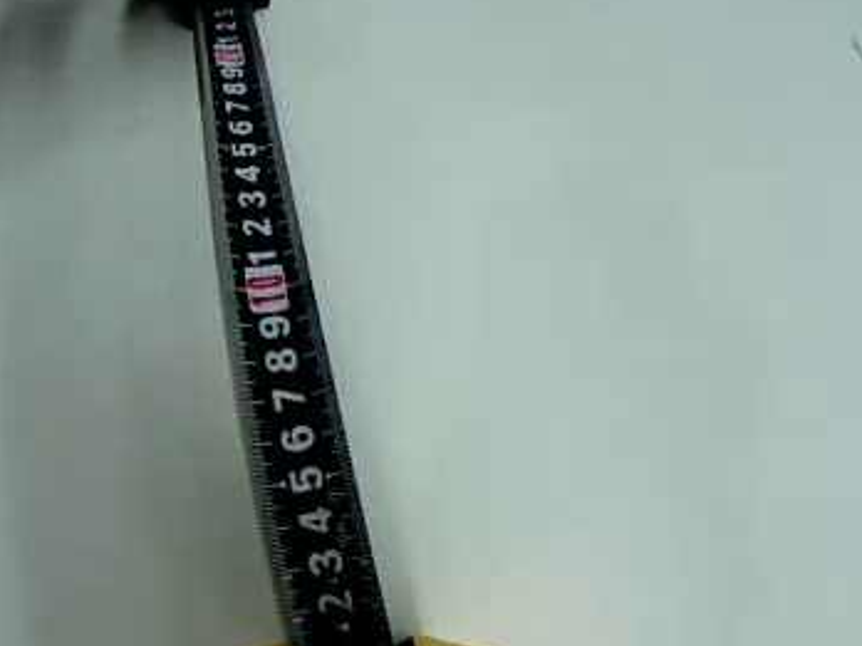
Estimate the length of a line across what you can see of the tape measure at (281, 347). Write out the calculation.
Actual span: about 2.2 cm
Endpoints: (233, 358), (322, 338)
Span in the image = sqrt((322 - 233)^2 + (358 - 338)^2) = 91 px
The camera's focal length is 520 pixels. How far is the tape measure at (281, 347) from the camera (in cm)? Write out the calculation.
Distance from the camera = focal length * actual span / span in the image = 520 * 2.2 / 91 = 12.6 cm
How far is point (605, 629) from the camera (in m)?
0.125
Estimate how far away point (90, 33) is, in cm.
17.6
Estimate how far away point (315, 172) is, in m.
0.153
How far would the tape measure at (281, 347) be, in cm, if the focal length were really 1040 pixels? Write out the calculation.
Distance from the camera = focal length * actual span / span in the image = 1040 * 2.2 / 91 = 25.1 cm
